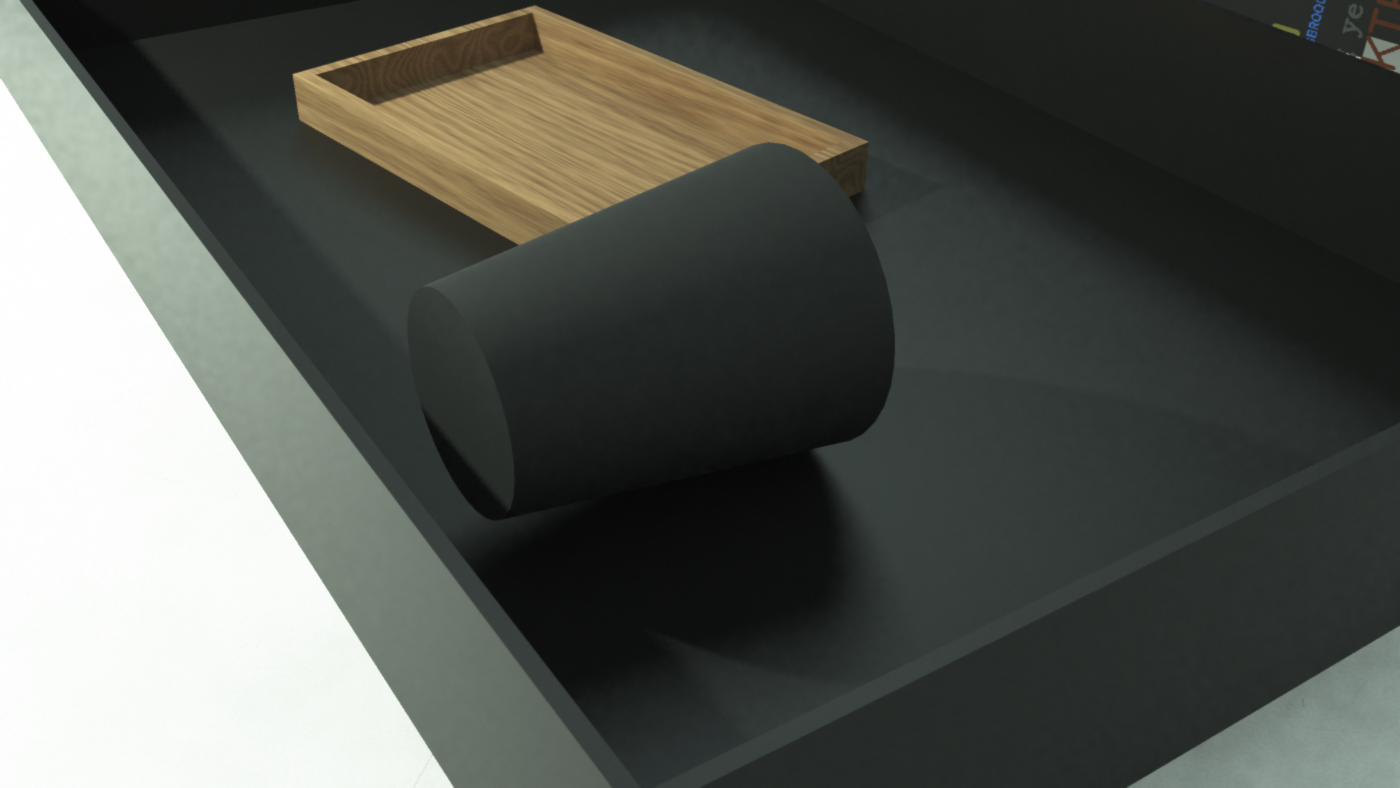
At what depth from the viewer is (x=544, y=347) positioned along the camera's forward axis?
14.05 inches

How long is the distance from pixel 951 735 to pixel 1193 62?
394 millimetres

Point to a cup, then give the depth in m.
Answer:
(658,339), 0.366 m

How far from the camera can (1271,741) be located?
353 millimetres

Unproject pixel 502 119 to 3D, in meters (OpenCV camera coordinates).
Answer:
(-0.087, -0.121, 0.639)

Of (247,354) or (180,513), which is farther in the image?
(180,513)

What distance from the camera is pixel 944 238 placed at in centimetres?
56.0

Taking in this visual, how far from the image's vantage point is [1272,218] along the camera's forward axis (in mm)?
575

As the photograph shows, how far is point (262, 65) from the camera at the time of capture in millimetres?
694

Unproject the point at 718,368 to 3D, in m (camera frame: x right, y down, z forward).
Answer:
(0.005, -0.007, 0.373)

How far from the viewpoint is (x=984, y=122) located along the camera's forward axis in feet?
2.141

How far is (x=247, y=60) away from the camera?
69.9 cm

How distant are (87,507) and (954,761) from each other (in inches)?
10.50

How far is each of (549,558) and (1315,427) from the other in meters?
0.246

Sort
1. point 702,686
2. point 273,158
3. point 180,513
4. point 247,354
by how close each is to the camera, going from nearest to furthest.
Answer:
1. point 702,686
2. point 247,354
3. point 180,513
4. point 273,158

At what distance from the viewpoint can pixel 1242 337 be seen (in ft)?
1.649

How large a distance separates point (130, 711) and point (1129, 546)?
0.268 metres

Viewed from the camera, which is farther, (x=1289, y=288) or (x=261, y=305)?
(x=1289, y=288)
